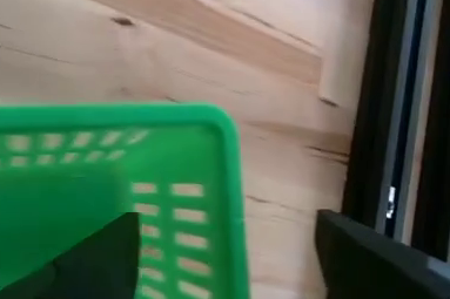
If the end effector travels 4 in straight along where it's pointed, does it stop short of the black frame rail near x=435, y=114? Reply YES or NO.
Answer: YES.
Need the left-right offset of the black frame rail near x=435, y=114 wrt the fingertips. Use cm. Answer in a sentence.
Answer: Laterally, the black frame rail near x=435, y=114 lies away from the gripper tips by 12.9 cm to the right.
